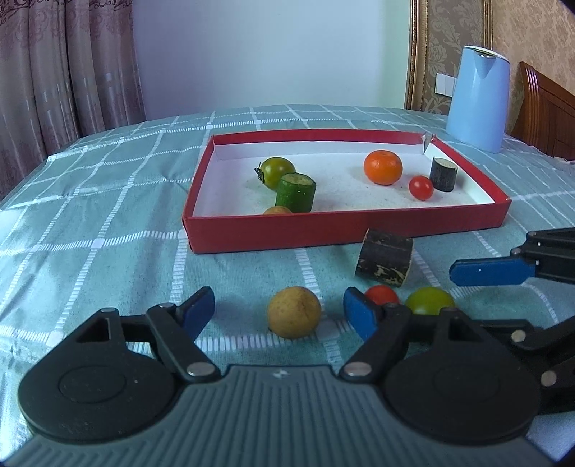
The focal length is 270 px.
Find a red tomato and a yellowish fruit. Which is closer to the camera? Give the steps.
Red tomato: pixel (420, 185), depth ~ 25.4 cm
Yellowish fruit: pixel (294, 310), depth ~ 13.2 cm
Depths: 13.2 < 25.4
Closer: yellowish fruit
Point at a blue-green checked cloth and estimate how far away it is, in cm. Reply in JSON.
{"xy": [92, 234], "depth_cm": 21.7}
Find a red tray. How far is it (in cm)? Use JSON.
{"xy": [226, 201], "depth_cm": 25.9}
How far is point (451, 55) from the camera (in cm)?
76.8
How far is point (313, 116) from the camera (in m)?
0.541
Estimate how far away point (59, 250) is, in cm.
19.7
